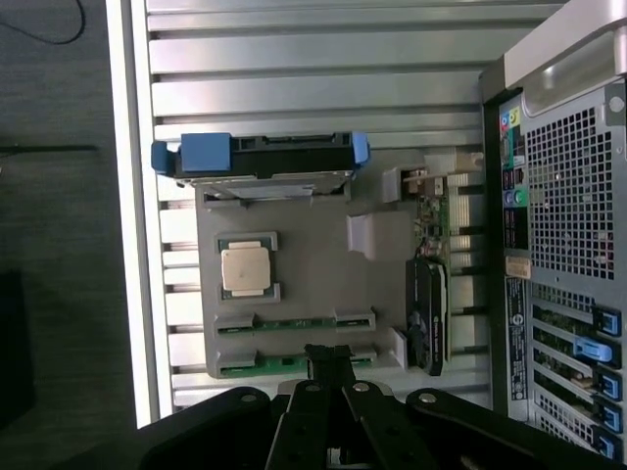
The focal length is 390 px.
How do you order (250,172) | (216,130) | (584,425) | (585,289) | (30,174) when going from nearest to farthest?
(250,172), (585,289), (584,425), (216,130), (30,174)

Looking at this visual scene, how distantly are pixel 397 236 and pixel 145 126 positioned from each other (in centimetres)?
27.0

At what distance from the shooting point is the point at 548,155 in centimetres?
29.0

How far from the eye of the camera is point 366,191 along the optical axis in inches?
14.37

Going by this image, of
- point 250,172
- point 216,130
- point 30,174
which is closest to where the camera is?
point 250,172

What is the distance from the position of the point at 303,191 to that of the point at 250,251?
0.086 meters

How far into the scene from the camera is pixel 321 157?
0.702 feet

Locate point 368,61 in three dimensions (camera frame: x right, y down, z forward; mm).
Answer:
(54, -171, 368)

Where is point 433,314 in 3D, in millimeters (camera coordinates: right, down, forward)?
(93, 58, 297)

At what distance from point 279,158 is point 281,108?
173 millimetres

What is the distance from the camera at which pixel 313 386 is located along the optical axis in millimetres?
110

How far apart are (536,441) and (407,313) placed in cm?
26.7

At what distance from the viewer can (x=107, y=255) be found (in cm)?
121.4

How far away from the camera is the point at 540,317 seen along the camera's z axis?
344 millimetres

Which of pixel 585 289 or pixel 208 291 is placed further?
pixel 208 291

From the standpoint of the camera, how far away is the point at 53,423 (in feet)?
4.041

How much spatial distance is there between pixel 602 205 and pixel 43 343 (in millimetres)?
1474

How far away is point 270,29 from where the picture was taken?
0.364 metres

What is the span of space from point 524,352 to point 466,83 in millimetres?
264

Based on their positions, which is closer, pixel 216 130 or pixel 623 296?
pixel 623 296

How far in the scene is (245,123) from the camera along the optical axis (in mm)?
366

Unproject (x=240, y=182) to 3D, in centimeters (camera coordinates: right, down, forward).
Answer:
(-4.2, -3.3, 22.7)

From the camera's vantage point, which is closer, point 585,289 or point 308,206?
point 585,289
